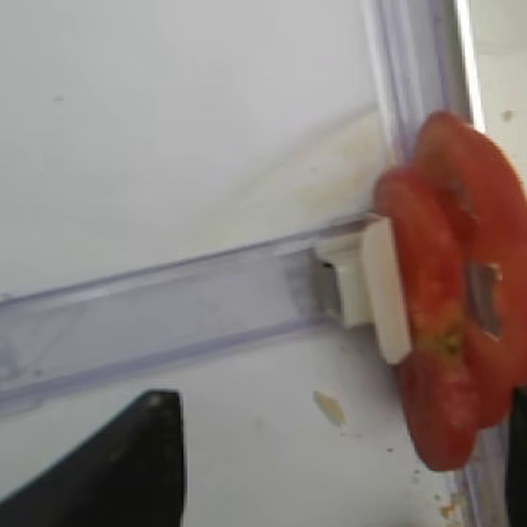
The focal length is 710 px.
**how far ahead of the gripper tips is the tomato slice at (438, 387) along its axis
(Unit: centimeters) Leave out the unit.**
6.9

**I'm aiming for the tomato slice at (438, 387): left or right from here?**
right

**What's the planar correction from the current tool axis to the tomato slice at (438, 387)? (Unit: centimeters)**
right: 2.6, down: 3.1

